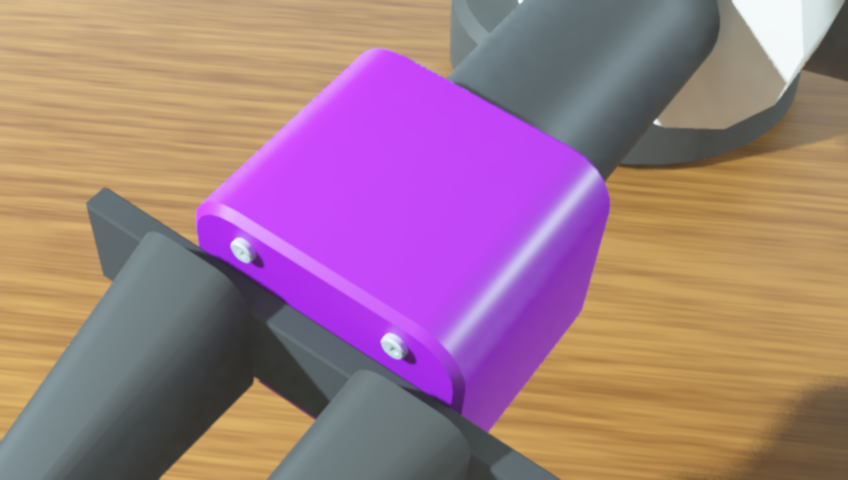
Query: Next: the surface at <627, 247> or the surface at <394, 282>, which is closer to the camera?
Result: The surface at <394, 282>.
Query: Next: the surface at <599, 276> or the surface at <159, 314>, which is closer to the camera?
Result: The surface at <159, 314>.
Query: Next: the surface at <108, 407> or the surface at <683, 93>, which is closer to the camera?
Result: The surface at <108, 407>.
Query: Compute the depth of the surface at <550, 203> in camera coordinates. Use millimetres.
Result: 236 mm.
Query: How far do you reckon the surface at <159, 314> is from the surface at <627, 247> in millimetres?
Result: 237 mm.
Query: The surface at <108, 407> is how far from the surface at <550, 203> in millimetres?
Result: 87 mm.
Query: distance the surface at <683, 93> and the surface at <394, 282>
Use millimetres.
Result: 133 mm.
